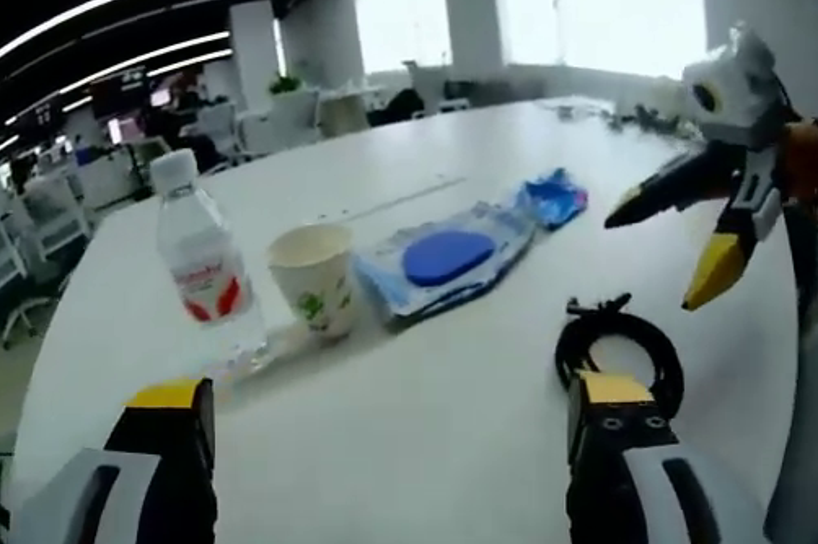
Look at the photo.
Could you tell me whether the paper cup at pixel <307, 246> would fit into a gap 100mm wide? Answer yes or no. Yes.
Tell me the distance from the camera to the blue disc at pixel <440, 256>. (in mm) 351mm.
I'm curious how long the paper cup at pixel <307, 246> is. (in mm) 93mm.
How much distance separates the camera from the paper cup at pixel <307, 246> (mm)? 283mm.
